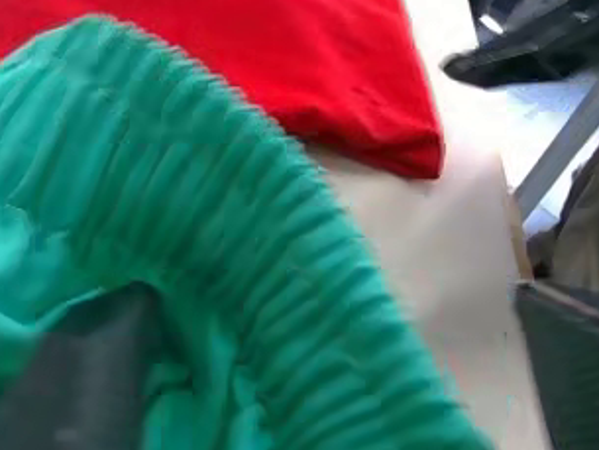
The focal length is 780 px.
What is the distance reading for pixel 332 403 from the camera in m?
0.092

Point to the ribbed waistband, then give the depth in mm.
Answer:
(258, 327), 96 mm

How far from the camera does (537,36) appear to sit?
0.787 feet

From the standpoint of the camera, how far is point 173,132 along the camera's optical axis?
10.0 cm

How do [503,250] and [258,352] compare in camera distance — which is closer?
[258,352]

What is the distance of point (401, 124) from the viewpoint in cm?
29.0

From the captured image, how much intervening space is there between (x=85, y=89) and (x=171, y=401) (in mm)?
42

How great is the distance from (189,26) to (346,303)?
0.217 metres

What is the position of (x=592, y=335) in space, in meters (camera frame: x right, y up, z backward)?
(0.031, -0.012, -0.083)

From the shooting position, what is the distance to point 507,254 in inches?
10.86

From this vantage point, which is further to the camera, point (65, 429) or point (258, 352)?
point (258, 352)

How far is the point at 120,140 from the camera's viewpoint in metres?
0.101

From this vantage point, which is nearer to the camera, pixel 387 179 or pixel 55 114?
pixel 55 114

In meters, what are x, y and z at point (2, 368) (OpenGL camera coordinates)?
(-0.035, -0.017, -0.089)

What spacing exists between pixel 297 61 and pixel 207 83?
7.93 inches

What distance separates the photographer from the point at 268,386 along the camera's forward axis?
9.5 centimetres

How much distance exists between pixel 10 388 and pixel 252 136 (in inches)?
1.71

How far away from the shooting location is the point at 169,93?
0.330ft
